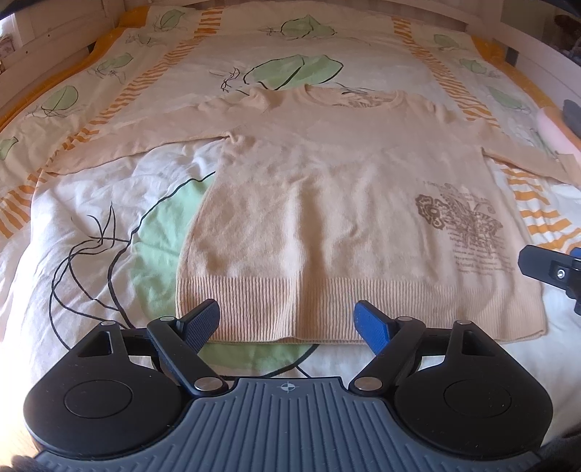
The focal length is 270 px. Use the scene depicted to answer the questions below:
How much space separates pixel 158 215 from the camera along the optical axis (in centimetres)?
28.7

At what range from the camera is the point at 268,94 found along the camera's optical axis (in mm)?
440

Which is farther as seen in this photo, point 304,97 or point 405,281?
point 304,97

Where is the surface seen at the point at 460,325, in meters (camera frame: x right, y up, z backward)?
(0.068, -0.032, -0.087)

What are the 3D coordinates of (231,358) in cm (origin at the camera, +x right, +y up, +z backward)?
(-4.4, -9.2, -19.8)

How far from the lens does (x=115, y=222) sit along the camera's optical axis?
279mm

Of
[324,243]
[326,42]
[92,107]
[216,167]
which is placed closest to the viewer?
[324,243]

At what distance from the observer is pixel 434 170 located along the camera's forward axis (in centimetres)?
30.7

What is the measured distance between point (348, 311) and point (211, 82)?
1.936 ft

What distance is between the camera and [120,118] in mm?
463

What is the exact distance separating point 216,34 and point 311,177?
0.993m

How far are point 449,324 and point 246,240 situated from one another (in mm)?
203

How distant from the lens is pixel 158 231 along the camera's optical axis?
0.275 m

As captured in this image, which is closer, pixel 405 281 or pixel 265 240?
pixel 405 281

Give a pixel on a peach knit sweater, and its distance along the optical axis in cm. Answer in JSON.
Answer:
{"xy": [309, 203], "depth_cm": 27.4}

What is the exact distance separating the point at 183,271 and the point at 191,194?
11.1cm

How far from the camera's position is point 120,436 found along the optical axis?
0.122 feet

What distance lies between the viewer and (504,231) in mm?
247
